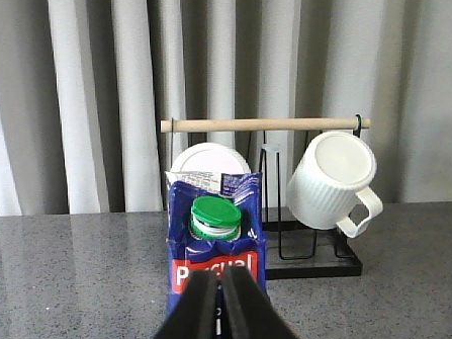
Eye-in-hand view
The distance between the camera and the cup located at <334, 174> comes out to 52.4cm.
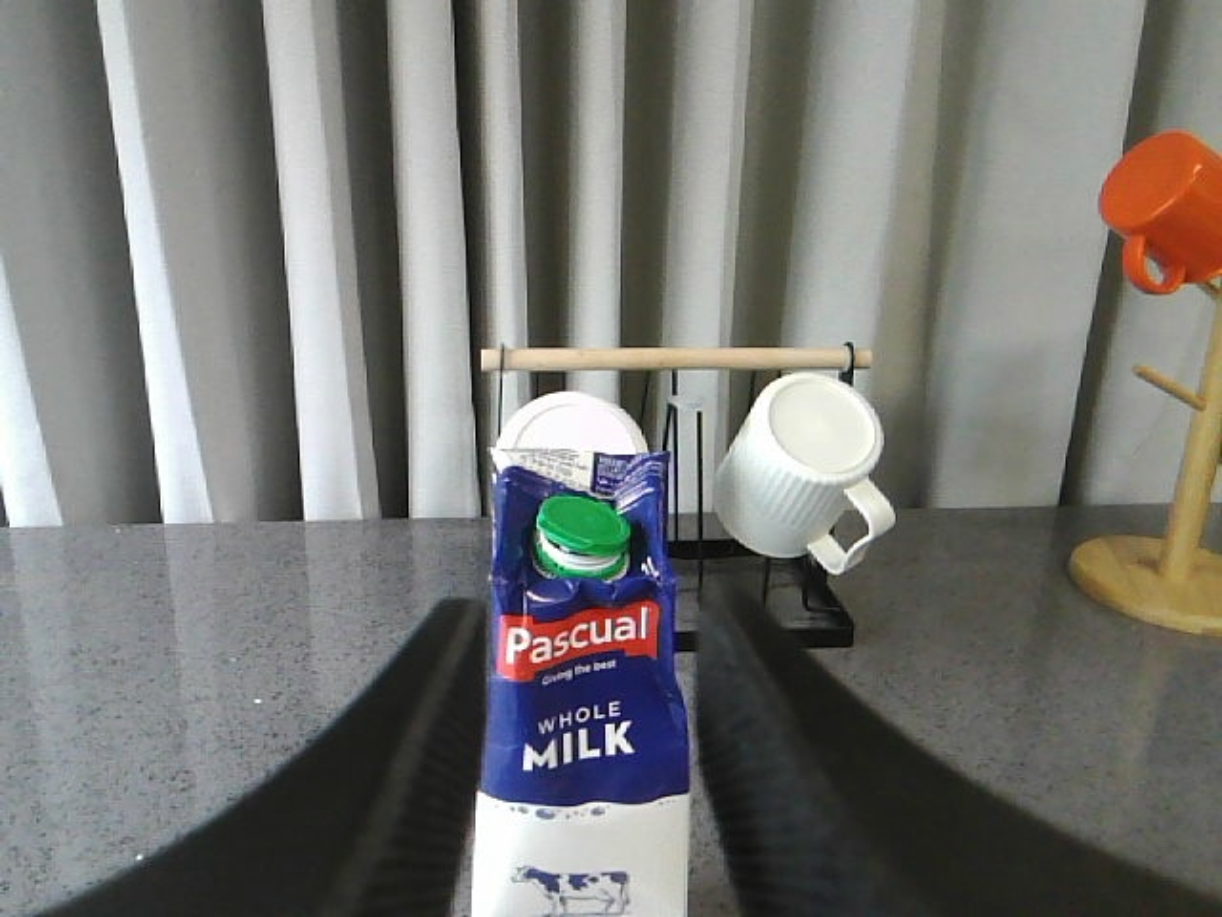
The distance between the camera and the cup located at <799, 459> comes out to 52.5cm.
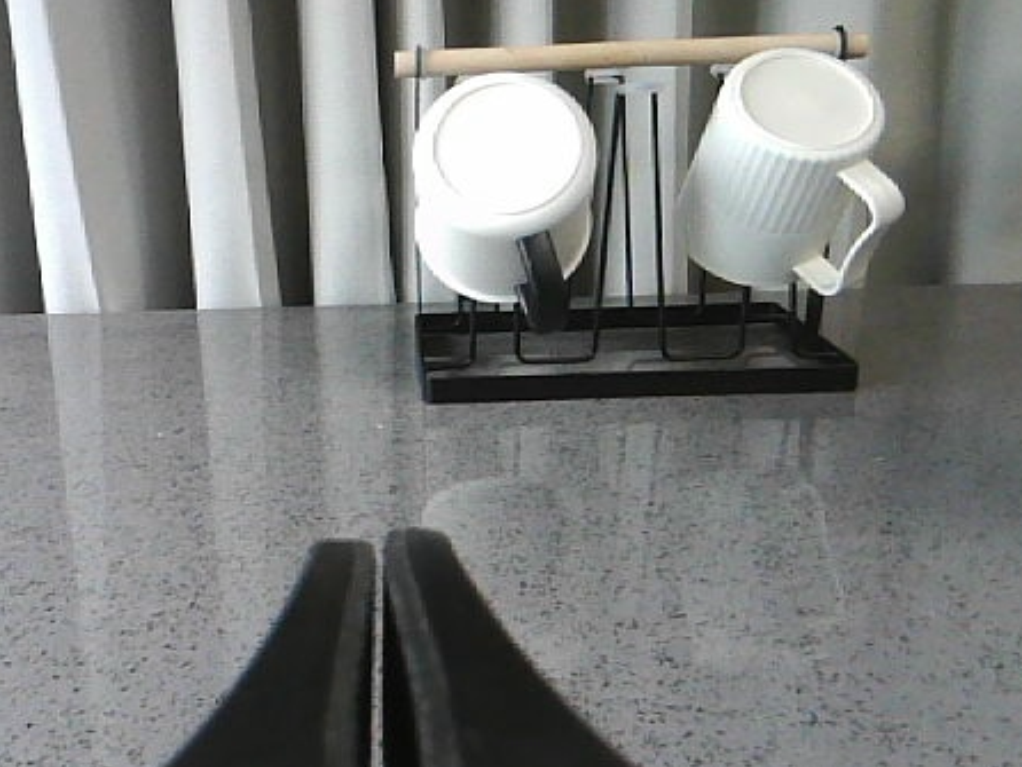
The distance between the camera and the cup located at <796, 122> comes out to 53.2cm.
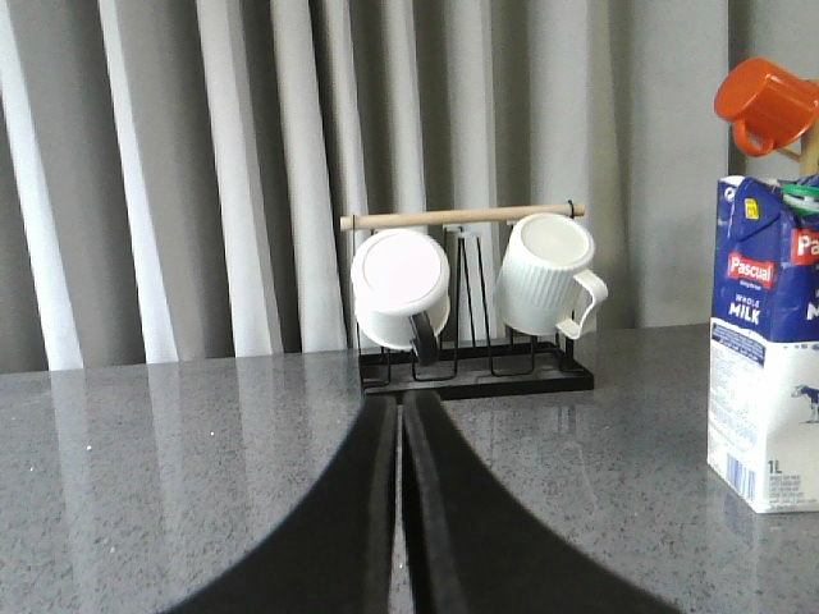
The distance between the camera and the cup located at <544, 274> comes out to 55.9cm.
